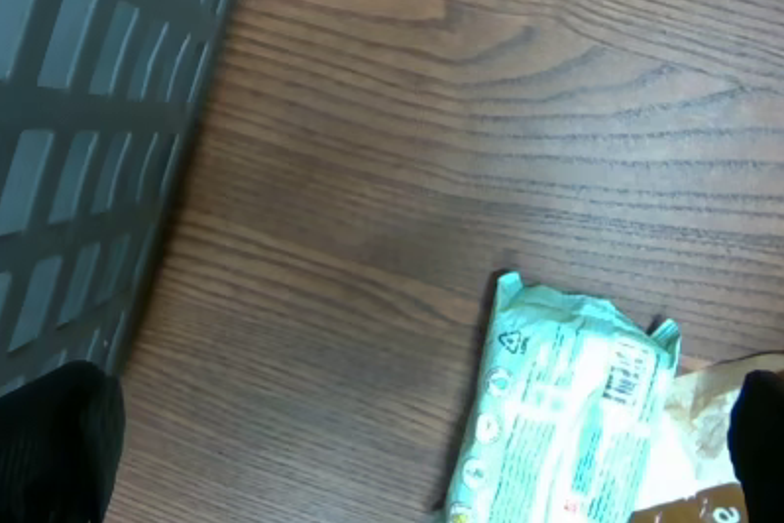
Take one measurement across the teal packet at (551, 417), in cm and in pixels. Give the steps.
Physical span ≈ 7.1 cm
Endpoints: (476, 398), (649, 443)
Apparent span = √((649 - 476)² + (443 - 398)²) = 179 px
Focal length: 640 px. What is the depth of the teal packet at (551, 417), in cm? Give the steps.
Depth = focal length × physical span / apparent span = 640 × 7.1 / 179 = 25.4 cm
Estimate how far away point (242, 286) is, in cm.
29.0
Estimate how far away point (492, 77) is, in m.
0.280
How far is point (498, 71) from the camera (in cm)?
28.0
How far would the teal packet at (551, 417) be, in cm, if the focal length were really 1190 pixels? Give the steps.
Depth = focal length × physical span / apparent span = 1190 × 7.1 / 179 = 47.2 cm
